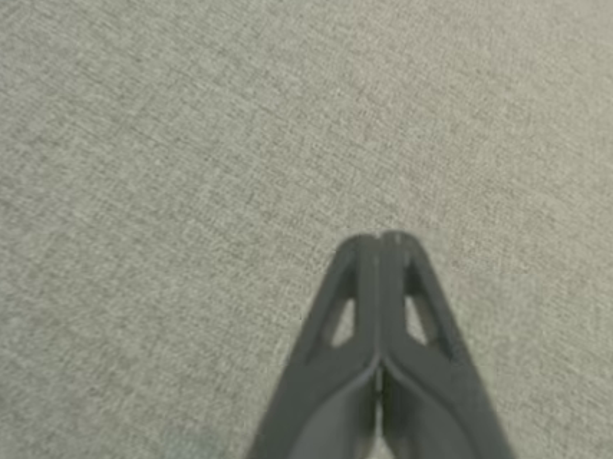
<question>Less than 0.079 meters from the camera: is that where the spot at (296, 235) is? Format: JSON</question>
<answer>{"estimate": false}</answer>
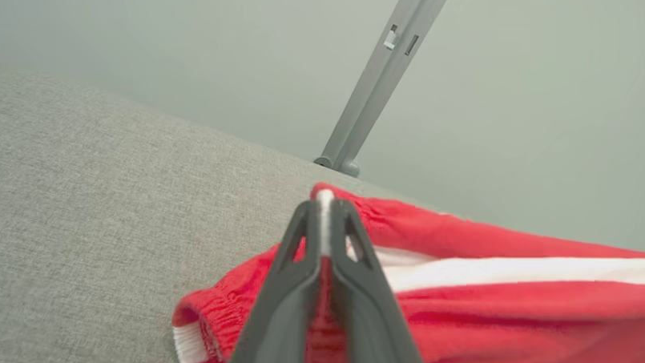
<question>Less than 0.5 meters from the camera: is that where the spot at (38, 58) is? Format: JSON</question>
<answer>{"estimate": false}</answer>
